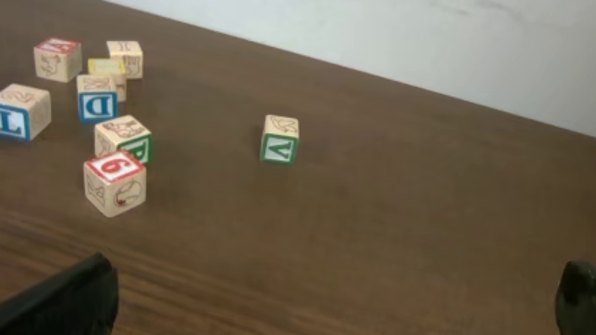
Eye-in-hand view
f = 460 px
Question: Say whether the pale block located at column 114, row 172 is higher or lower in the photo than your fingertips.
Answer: Higher.

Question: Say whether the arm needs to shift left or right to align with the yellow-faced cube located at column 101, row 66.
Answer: left

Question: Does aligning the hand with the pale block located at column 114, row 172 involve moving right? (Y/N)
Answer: N.

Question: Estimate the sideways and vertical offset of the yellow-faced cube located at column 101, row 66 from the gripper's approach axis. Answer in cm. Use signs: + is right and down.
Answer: (-21.7, 6.3)

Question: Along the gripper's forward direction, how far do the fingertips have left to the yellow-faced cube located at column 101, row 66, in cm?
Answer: 32.7

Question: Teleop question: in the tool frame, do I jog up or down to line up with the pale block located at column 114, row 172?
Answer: down

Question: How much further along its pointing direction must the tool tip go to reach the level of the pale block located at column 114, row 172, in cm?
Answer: 19.1

